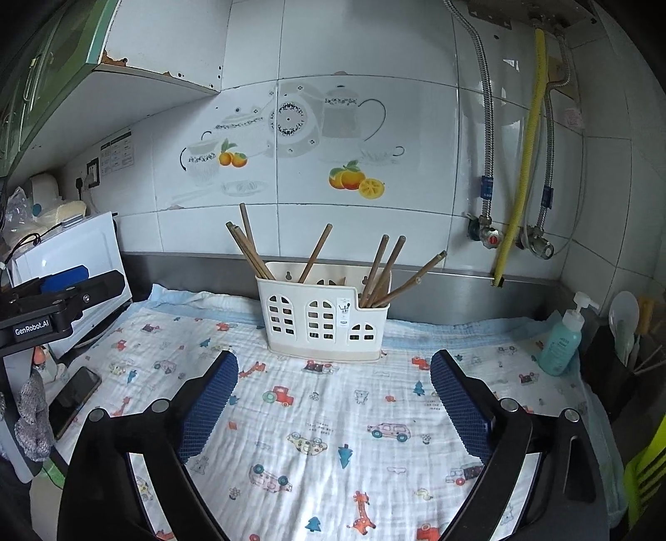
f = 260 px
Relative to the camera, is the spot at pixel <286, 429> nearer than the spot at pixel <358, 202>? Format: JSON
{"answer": true}
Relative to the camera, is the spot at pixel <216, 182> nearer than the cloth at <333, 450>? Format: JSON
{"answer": false}
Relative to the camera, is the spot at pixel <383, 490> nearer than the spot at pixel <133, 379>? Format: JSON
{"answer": true}
